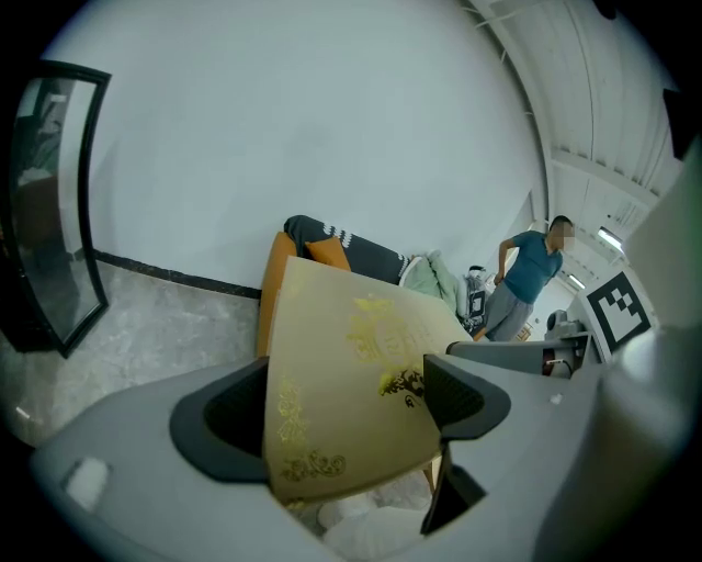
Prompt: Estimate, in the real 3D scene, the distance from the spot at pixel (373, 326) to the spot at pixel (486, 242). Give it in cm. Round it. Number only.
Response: 217

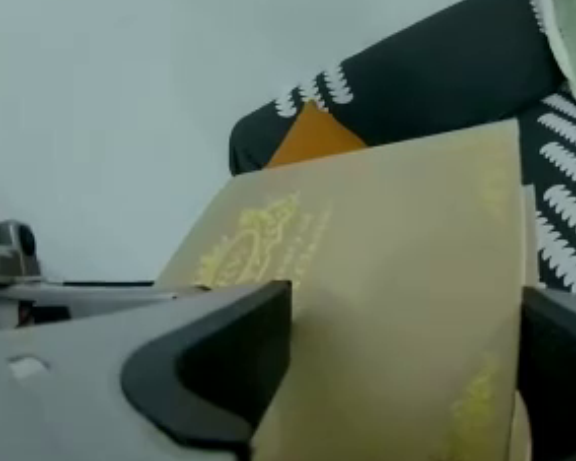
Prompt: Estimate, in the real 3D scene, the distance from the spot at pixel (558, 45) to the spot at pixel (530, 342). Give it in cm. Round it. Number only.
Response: 69

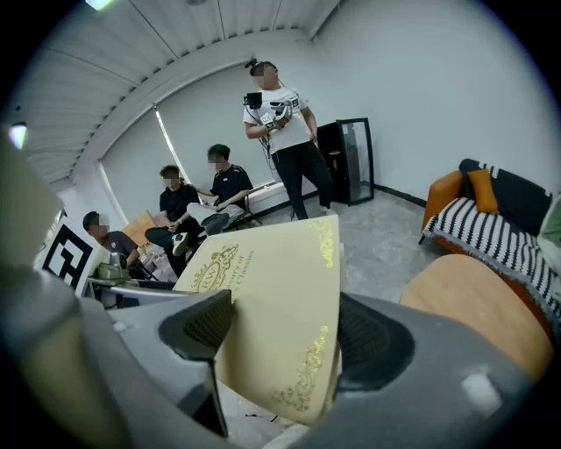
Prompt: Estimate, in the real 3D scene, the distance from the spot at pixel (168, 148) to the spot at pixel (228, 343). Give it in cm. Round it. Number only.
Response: 278

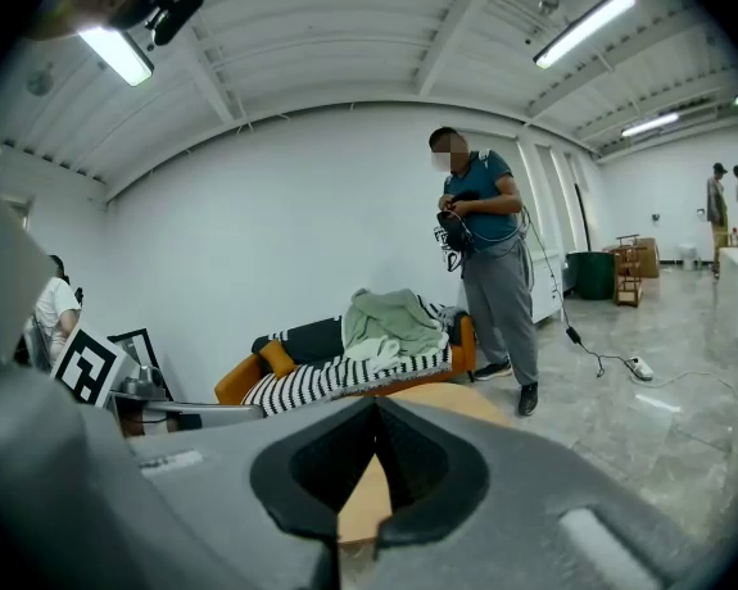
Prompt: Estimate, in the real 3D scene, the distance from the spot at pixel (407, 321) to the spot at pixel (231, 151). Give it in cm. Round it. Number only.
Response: 226

